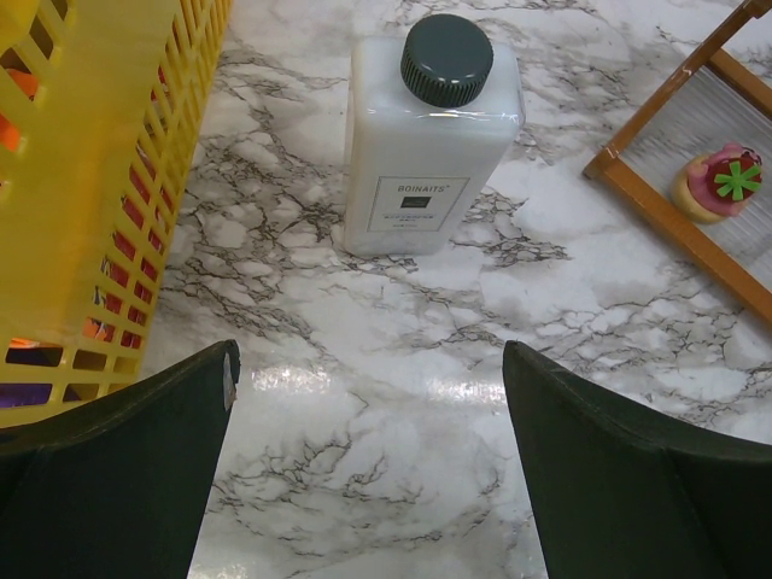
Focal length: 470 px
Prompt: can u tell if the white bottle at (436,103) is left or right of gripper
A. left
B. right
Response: B. right

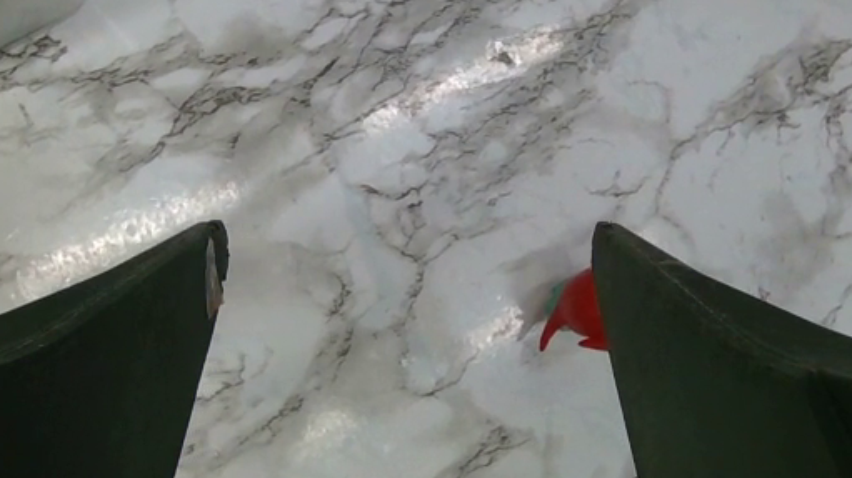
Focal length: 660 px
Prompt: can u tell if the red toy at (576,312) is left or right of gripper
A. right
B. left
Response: A. right

